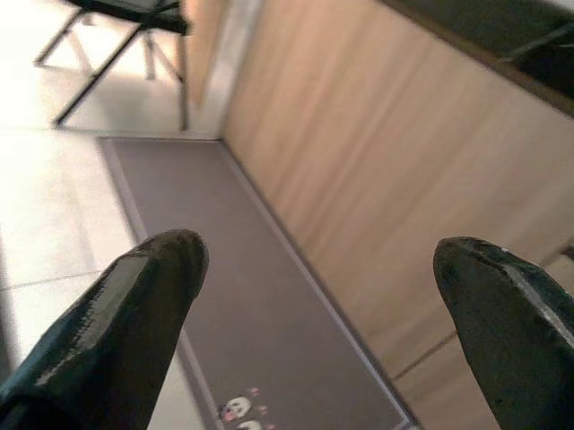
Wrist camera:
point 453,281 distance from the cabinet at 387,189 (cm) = 84.8
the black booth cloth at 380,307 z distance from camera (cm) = no black booth cloth in this image
